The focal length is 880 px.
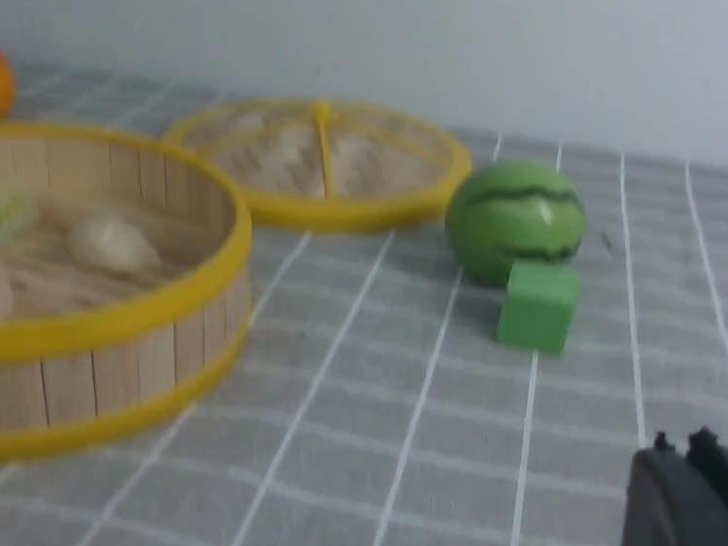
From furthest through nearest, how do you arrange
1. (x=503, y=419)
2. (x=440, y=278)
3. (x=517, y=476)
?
(x=440, y=278), (x=503, y=419), (x=517, y=476)

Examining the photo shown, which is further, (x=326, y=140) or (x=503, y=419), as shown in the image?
(x=326, y=140)

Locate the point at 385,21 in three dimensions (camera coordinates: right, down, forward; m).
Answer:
(0.017, -0.203, 0.719)

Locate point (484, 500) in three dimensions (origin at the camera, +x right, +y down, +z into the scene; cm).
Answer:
(4.8, 9.0, 34.7)

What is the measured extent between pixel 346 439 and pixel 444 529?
2.49 inches

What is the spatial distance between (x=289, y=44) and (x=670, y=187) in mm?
329

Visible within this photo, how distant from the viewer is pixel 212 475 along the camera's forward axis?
346mm

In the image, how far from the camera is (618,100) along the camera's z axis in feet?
2.32

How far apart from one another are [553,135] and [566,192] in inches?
10.62

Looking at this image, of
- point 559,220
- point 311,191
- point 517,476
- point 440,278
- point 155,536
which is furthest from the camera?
point 311,191

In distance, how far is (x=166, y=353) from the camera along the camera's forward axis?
35.7cm

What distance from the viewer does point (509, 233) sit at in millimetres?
470

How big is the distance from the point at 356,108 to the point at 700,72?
262mm

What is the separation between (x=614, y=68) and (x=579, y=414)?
379mm

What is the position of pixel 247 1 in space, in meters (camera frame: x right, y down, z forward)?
(-0.097, -0.226, 0.739)

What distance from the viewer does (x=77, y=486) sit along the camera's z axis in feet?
1.09

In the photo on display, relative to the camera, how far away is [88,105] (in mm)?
727

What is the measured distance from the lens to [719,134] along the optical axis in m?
0.70

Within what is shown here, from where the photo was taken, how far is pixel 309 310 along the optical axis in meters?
0.47

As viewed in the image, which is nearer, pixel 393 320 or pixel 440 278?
pixel 393 320

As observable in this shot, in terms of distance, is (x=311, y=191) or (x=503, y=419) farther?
(x=311, y=191)

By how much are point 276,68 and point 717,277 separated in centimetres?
40.4

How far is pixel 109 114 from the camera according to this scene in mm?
706
